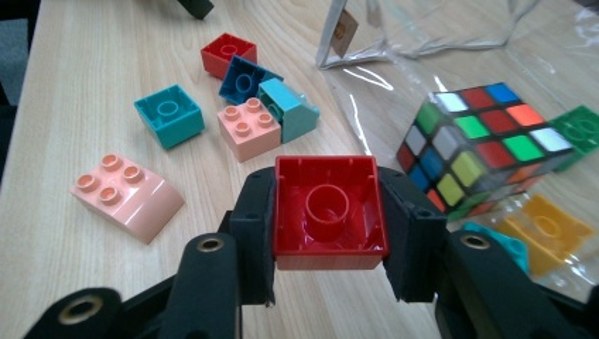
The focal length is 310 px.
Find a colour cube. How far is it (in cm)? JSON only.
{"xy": [481, 146], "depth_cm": 14.9}
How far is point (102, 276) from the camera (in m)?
0.156
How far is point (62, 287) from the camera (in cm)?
15.2
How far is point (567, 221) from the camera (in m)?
0.166
